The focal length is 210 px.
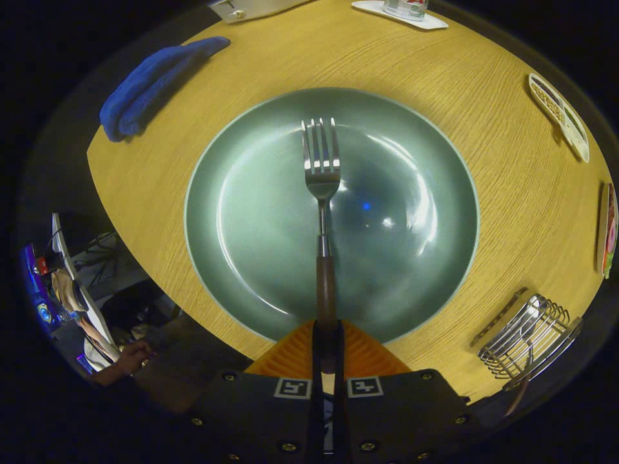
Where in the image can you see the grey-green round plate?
(235,258)

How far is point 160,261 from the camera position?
0.599 ft

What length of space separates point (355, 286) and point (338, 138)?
120 mm

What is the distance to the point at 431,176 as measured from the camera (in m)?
0.122

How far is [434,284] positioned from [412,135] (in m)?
0.119

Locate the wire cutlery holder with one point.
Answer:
(525, 341)

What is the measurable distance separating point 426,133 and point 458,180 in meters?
0.041

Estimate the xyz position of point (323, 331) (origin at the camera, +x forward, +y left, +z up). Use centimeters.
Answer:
(12.0, -0.8, -7.2)

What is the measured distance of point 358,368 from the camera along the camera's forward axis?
0.077 m

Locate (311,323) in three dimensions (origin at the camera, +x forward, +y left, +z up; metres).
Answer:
(0.131, 0.000, -0.071)

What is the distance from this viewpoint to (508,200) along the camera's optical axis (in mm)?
121

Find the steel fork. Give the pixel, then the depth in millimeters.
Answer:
[321,169], 122 millimeters

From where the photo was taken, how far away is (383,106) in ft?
0.350

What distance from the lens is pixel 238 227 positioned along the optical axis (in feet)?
0.493

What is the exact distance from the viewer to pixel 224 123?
0.492 ft

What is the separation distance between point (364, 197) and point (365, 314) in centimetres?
9.8

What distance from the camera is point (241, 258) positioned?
15.4 centimetres
